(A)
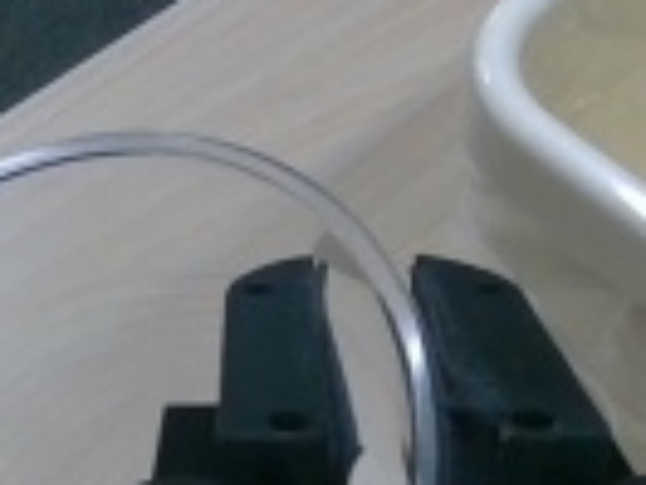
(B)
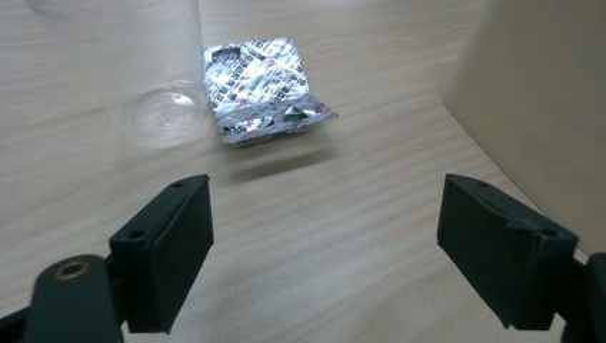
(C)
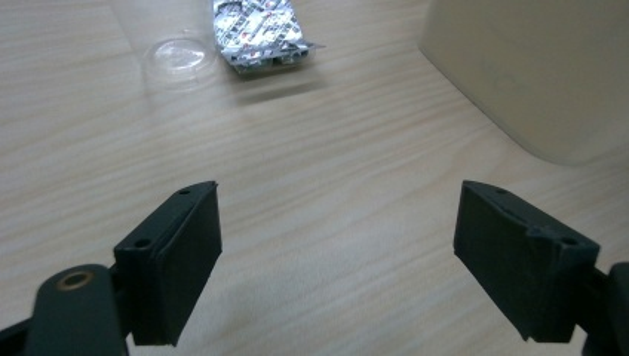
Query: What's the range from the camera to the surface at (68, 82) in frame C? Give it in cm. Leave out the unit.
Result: 18.9
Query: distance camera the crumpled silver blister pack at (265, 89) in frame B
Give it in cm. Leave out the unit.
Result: 17.2
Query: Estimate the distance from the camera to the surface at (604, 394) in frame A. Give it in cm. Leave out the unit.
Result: 19.6
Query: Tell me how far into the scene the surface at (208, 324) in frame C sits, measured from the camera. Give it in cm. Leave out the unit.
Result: 12.2
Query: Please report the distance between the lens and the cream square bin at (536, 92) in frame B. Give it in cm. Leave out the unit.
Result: 13.8
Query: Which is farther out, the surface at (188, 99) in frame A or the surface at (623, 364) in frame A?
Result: surface at (188, 99) in frame A
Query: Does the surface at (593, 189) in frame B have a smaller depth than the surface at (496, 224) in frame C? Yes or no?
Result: no
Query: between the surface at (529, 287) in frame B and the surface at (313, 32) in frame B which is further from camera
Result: surface at (313, 32) in frame B
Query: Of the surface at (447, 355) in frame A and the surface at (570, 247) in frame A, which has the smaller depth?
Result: surface at (447, 355) in frame A
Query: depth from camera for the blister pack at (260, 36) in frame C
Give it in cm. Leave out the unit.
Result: 20.6
